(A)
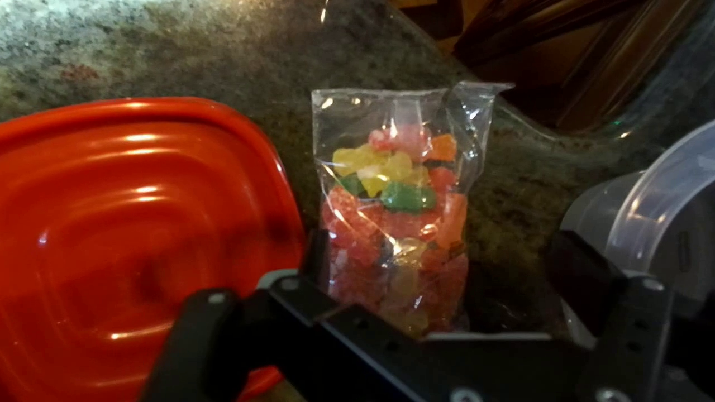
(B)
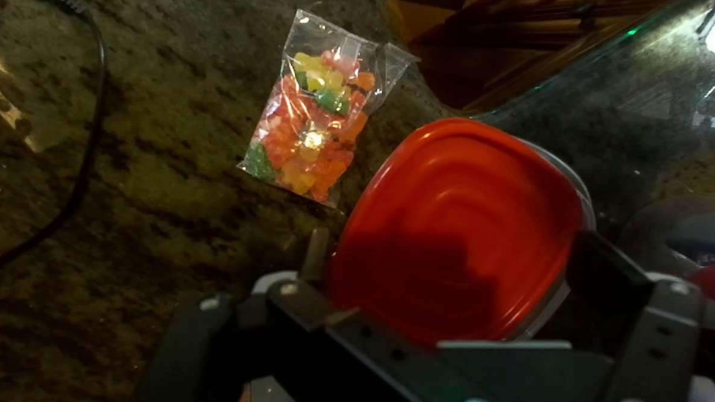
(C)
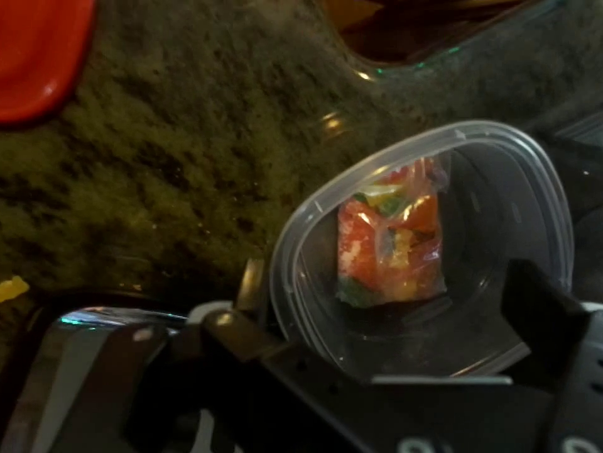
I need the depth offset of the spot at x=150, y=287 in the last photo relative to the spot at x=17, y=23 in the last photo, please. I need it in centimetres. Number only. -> 7.8
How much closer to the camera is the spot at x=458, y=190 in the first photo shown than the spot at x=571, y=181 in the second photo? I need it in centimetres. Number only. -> 9.9
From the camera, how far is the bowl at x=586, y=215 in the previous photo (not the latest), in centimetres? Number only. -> 30.4
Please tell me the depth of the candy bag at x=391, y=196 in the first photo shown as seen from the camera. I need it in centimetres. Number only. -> 19.1
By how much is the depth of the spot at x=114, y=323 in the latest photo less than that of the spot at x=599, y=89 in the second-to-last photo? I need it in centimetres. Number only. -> 10.1
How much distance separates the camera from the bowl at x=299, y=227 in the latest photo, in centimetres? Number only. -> 25.3
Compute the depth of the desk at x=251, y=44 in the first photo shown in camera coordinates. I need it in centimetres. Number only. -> 19.5
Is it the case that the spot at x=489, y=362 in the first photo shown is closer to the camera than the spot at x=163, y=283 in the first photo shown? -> yes
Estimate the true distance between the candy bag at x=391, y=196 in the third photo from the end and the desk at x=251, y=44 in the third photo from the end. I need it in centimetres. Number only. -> 9.8
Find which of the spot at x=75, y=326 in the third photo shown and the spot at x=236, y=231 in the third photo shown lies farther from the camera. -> spot at x=236, y=231 in the third photo shown
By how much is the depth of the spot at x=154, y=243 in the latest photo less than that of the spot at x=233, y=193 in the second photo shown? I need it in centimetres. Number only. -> 5.0
